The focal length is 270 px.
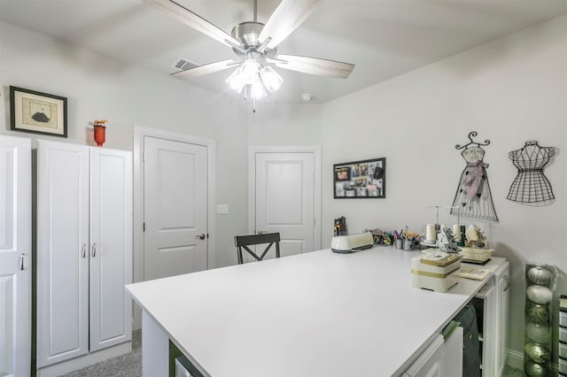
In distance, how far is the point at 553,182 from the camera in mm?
1875

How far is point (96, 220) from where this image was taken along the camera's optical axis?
2078 mm

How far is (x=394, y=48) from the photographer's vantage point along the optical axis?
2.26 m

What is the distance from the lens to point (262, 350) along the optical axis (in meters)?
0.73

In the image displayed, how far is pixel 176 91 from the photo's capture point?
2.91m

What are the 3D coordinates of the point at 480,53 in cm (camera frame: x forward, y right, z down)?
(223, 164, -113)

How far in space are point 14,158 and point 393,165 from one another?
3091 millimetres

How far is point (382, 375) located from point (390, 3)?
2.02 metres

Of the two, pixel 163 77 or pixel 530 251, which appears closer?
pixel 530 251

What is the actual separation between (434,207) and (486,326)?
3.61ft

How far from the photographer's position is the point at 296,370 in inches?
25.4

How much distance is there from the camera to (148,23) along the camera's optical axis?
1947 mm

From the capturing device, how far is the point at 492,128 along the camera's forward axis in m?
2.16

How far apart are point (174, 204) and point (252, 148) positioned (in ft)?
4.08

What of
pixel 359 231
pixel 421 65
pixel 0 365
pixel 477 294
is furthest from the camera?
pixel 359 231

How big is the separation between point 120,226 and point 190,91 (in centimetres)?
166

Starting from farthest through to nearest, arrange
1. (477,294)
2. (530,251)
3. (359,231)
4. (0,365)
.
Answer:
(359,231), (530,251), (0,365), (477,294)

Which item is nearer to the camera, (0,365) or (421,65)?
(0,365)

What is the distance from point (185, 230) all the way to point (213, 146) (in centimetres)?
103

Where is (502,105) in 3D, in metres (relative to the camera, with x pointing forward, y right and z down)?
(2.11, 1.73, -0.65)

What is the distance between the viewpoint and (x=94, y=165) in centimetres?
207

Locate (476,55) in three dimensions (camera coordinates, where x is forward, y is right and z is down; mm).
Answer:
(2254, 1624, -1124)

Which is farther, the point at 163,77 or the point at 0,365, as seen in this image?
the point at 163,77
